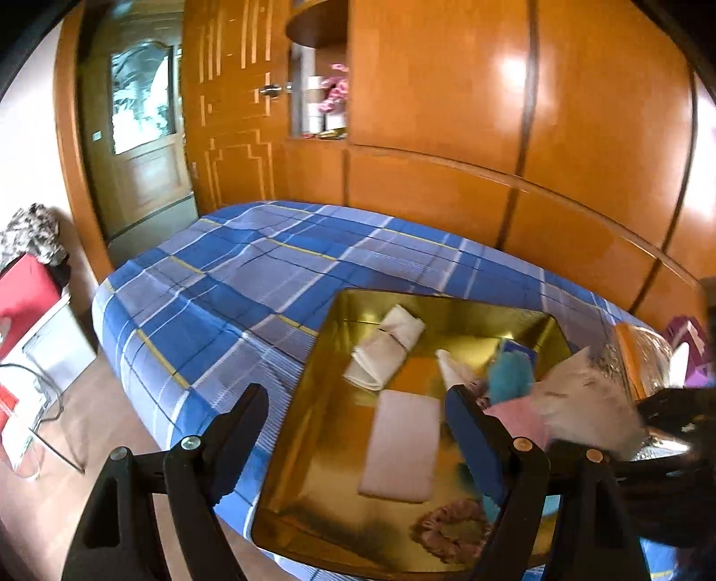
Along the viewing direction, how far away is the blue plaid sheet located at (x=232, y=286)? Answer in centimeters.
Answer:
Maybe 39.5 centimeters.
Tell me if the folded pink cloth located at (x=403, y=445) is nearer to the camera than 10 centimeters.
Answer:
No.
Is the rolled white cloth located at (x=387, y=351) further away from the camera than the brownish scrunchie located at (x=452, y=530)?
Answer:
Yes.
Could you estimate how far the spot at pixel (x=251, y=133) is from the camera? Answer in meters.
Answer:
Somewhere near 1.067 meters.
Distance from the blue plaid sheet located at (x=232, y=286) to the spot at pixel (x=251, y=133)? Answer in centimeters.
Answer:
Looks like 111.9 centimeters.
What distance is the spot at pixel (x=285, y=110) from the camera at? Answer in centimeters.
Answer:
The camera is 93.7 centimeters from the spot at pixel (x=285, y=110).
